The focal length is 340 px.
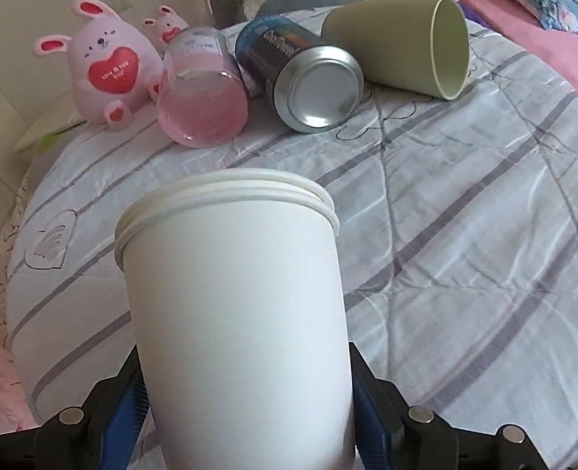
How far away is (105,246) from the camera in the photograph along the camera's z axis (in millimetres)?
208

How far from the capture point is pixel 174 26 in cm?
80.2

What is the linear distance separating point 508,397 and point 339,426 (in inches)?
3.09

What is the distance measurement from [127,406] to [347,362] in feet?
0.202

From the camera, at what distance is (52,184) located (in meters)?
0.291

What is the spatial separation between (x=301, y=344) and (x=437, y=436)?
0.041 m

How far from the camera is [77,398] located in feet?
0.472

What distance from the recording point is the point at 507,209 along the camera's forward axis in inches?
6.00

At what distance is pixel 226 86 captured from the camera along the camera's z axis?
0.218 meters

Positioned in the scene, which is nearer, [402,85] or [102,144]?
[402,85]

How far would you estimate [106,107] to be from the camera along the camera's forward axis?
0.314 m

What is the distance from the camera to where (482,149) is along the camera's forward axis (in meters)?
0.183

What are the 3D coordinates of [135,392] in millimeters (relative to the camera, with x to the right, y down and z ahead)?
(-42, 44, 82)

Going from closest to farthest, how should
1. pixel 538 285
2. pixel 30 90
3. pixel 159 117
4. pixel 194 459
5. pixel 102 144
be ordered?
pixel 194 459 → pixel 538 285 → pixel 159 117 → pixel 102 144 → pixel 30 90

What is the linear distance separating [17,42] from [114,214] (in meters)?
1.813

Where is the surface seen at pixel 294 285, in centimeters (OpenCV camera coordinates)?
(0.1, 1.2, 8.3)

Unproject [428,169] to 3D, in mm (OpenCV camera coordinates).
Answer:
(80, -38, 183)

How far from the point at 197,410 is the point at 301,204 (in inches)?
2.30

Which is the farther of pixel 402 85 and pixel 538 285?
pixel 402 85

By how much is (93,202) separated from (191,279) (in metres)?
0.218

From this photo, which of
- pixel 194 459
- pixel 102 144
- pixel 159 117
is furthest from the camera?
pixel 102 144

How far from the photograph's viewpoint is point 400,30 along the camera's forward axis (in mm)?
191

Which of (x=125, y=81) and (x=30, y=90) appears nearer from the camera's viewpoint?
(x=125, y=81)
